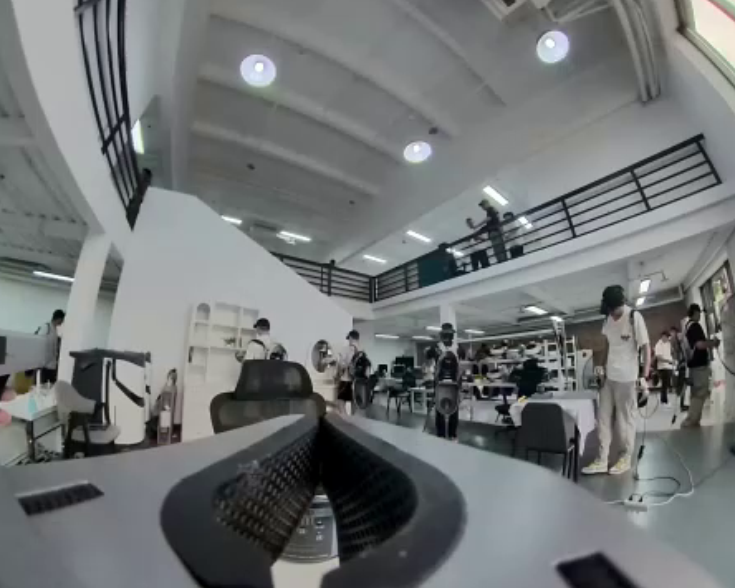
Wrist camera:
the point at (149, 206) z-depth - 313 centimetres
the point at (514, 391) z-depth - 417 centimetres
the point at (255, 179) z-depth - 684 centimetres
